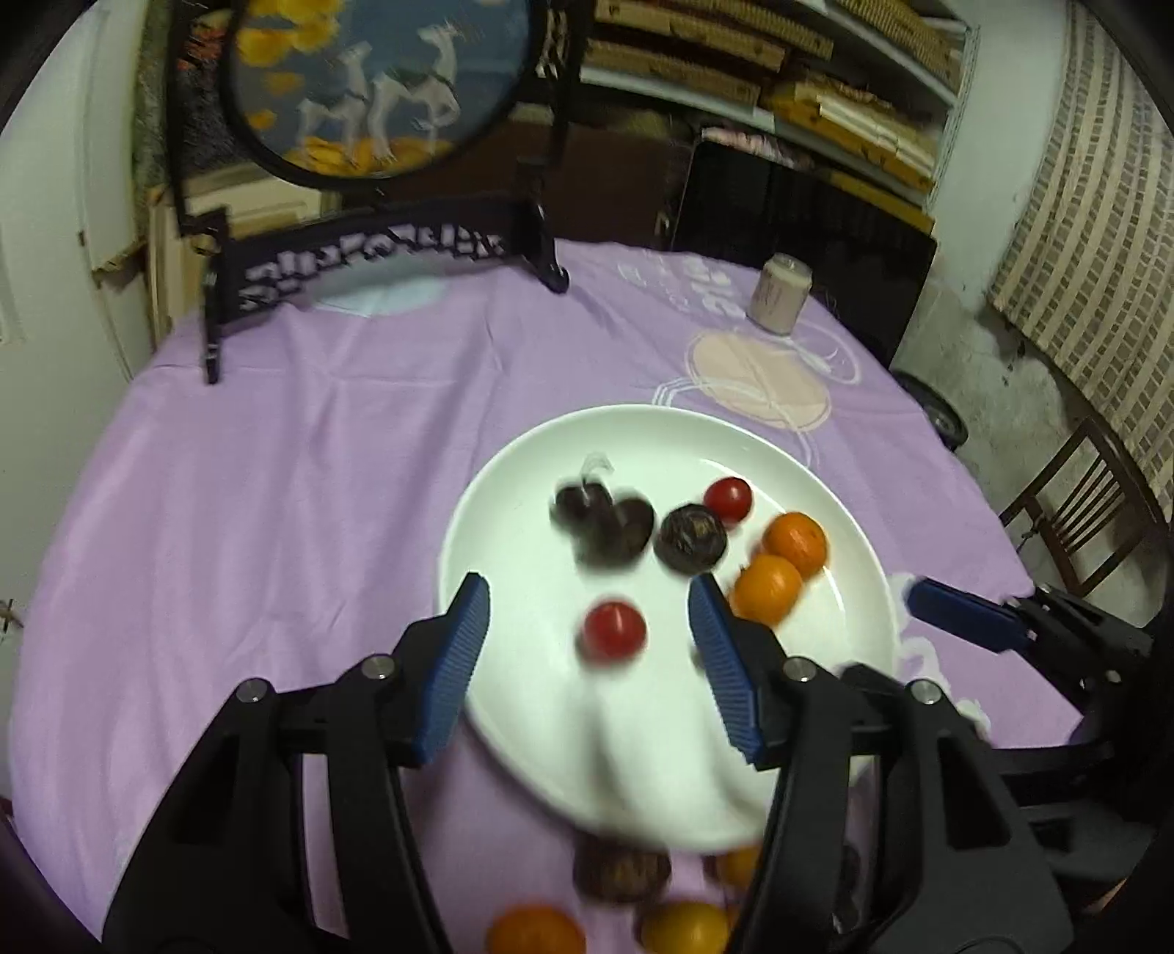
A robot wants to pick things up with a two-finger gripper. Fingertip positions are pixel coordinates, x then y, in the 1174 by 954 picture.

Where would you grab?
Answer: [[562, 616], [655, 667]]

